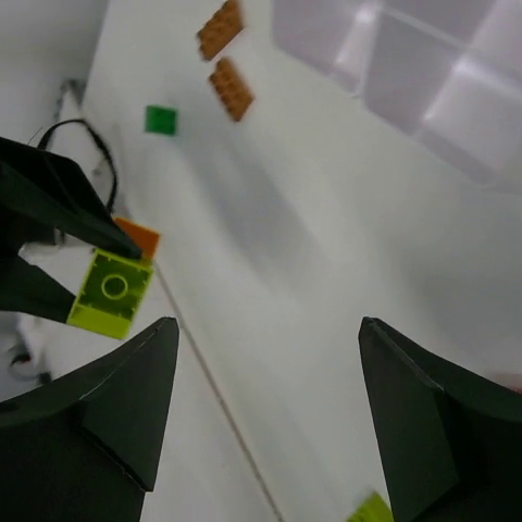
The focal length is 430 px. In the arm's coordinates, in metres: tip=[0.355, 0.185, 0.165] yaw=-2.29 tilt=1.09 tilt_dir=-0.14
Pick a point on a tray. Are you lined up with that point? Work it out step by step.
Tray: at (443, 87)
Spot straight below the gripper: (471, 294)
Error right in the image ≈ -0.015 m
Error up in the image ≈ 0.134 m
Image right, in the arm's axes = (cos(yaw), sin(yaw)) = (cos(-2.29), sin(-2.29)) = (-0.659, -0.752)
Image up, in the arm's axes = (-sin(yaw), cos(yaw)) = (0.752, -0.659)
Move = error right × image right + error up × image up = -0.015 × (-0.659, -0.752) + 0.134 × (0.752, -0.659) = (0.111, -0.077) m
Target = tip + move = (0.355, 0.185) + (0.111, -0.077) = (0.466, 0.108) m
Distance to move = √(0.111² + (-0.077)²) = 0.135 m
Lined up (within 0.02 m)? 0.135 ≥ 0.02, so no
